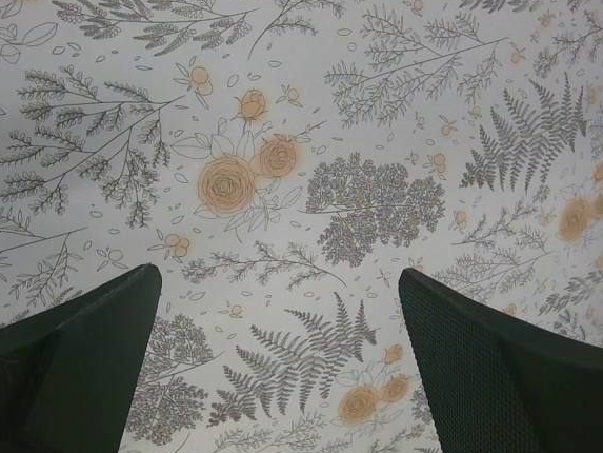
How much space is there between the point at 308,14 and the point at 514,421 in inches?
10.42

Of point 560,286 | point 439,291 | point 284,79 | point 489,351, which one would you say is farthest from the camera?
point 560,286

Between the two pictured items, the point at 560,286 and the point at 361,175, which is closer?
the point at 361,175

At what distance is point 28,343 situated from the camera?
0.076 metres

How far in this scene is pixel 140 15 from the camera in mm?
232

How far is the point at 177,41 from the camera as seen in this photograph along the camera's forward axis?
24.4 centimetres

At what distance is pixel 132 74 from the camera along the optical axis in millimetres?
238

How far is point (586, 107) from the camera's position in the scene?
15.79 inches

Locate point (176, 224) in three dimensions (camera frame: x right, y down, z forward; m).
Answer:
(-0.083, -0.001, 0.270)

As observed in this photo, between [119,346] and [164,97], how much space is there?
179 mm

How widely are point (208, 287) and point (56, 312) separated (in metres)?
0.197

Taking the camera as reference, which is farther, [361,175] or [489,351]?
[361,175]

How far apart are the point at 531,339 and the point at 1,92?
0.264 m

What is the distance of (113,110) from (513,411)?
243 millimetres

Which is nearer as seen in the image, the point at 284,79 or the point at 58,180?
the point at 58,180

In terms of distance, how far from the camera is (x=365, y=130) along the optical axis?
0.310 meters

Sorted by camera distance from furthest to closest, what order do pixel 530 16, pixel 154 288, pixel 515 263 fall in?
pixel 515 263 → pixel 530 16 → pixel 154 288

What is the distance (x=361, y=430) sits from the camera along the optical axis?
387 millimetres

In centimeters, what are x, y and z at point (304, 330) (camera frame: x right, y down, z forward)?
(0.2, 8.3, 33.3)

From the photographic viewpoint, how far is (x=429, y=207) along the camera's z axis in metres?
0.353

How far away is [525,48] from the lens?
1.158ft

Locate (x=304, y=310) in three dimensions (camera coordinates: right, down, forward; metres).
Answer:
(0.002, 0.066, 0.328)

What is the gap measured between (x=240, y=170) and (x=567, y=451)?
24.0 cm
